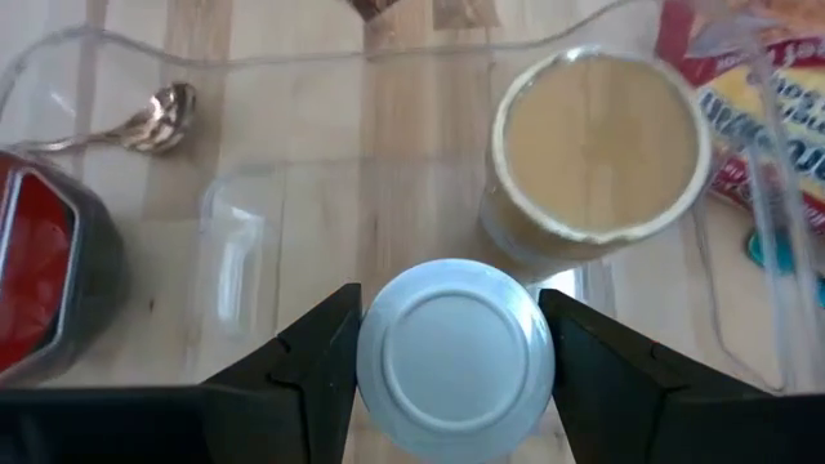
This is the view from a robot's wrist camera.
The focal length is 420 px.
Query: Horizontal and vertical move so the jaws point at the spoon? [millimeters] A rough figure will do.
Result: left by 159 / up by 28
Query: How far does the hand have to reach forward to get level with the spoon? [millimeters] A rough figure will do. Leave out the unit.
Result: 146
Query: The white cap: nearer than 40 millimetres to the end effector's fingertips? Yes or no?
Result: Yes
